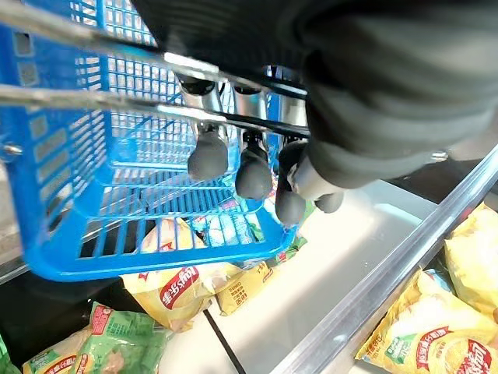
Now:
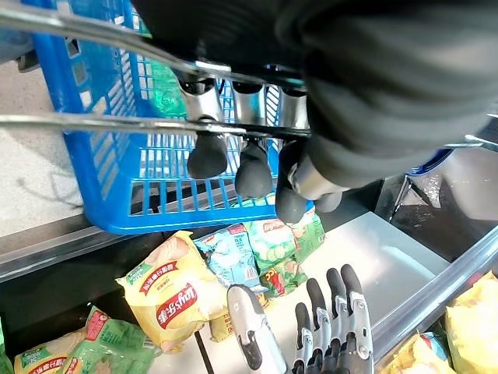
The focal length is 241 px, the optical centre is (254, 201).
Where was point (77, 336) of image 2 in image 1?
[83, 334]
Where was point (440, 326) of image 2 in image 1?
[440, 263]
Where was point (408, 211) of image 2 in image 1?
hidden
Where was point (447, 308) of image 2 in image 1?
[446, 241]
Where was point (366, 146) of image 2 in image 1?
on the gripper
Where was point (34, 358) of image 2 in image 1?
[43, 362]
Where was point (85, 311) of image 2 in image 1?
[85, 308]
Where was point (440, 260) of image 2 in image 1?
[428, 205]
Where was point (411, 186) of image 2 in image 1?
hidden
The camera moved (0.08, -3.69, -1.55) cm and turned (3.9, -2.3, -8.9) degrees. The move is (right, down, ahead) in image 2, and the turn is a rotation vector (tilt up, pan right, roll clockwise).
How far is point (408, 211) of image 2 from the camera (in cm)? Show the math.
Same point in image 1: hidden, so can't triangulate
Depth ≈ 118.9 cm
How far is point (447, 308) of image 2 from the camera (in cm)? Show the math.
Same point in image 1: (446, 241)
Lens distortion: small
Without the rotation = (446, 241) rotated by (-3.9, 2.3, 8.9) degrees = (456, 291)
Parallax in y = 291 - 308 = -17 px
Pixels from centre = 291 - 201 = 90 px
Depth = (focal length · move down - pixels from centre · move ahead) / parallax = (241 · (-3.69) - 90 · (-1.55)) / (-17) = (-889.29 - (-139.5)) / (-17) = -749.79 / (-17) = 44.1 cm
